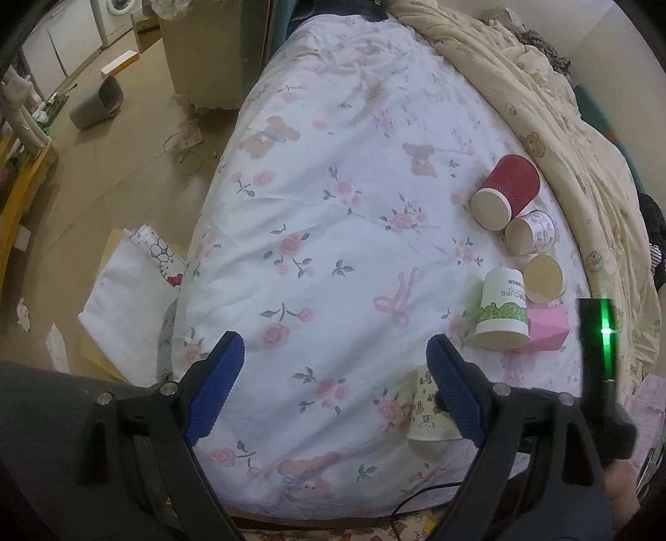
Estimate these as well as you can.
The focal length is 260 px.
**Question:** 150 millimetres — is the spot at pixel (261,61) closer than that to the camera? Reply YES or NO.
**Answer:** NO

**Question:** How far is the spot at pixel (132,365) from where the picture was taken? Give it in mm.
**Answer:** 415 millimetres

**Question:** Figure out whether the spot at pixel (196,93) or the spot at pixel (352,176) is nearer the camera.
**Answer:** the spot at pixel (352,176)

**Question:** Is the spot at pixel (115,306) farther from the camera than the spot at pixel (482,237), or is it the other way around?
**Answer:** the spot at pixel (115,306)

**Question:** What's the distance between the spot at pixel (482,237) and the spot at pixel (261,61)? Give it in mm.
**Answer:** 470 millimetres

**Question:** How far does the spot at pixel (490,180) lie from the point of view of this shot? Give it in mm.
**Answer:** 282 millimetres

